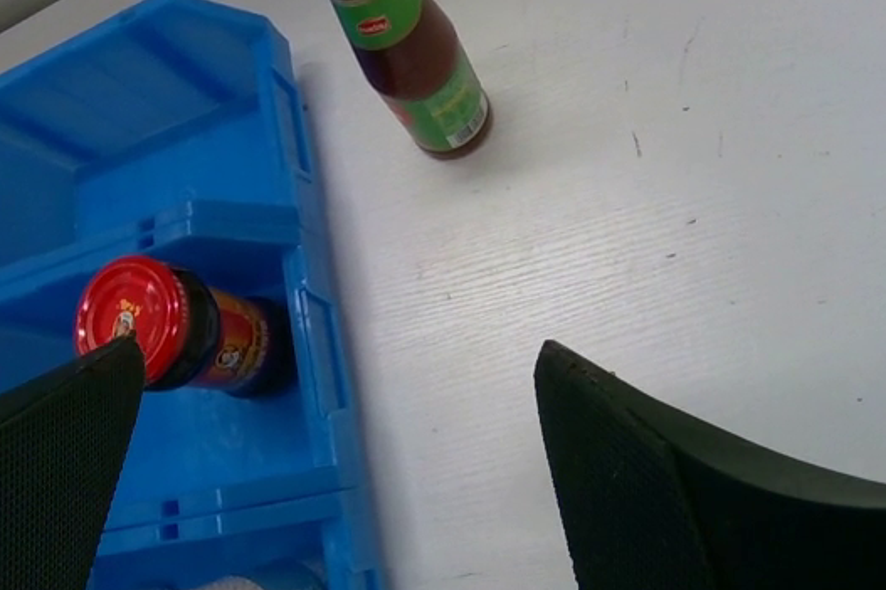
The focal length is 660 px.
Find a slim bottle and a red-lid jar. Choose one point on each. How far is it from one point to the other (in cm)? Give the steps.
Slim bottle: pixel (404, 37), depth ≈ 30.8 cm
Red-lid jar: pixel (202, 338), depth ≈ 32.8 cm
Gap across the image ≈ 17.4 cm
Depth gap = 32.8 - 30.8 = 2.0 cm
Total distance = sqrt(gap across the image^2 + depth gap^2) = sqrt(17.4^2 + 2.0^2) = 17.5 cm
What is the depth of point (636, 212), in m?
0.37
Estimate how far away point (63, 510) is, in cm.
11.2
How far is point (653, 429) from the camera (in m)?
0.09
